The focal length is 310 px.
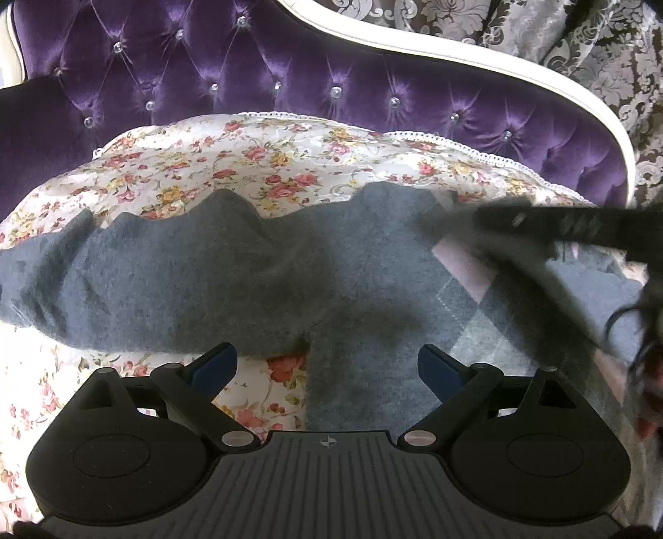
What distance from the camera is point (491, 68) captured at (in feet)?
1.13

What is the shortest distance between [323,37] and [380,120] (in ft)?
0.52

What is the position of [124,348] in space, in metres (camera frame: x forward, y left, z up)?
(0.159, 0.127, -0.044)

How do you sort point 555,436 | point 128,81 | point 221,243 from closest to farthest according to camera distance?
point 555,436
point 221,243
point 128,81

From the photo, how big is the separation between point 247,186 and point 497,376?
25.9cm

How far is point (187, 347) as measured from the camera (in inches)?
6.46

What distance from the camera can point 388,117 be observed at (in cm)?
41.4

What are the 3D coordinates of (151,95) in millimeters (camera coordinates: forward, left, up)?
(354, 267, 276)

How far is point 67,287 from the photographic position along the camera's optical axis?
6.51 inches

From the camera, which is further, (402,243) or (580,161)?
(580,161)

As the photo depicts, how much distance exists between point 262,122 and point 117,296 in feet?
0.88

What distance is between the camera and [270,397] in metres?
0.16

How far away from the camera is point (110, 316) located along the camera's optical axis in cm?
16.5

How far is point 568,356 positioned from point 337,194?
0.813ft

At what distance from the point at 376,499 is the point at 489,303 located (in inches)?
8.14

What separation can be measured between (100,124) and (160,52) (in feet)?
0.46

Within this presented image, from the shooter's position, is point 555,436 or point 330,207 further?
point 330,207

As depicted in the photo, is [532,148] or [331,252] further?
[532,148]

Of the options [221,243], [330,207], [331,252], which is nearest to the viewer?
[221,243]

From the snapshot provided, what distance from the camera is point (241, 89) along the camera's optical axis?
0.39m

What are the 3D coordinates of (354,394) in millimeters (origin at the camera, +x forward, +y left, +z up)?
(156, -15, -62)

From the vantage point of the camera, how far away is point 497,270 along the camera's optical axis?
0.778 ft

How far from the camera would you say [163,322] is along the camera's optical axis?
0.17m
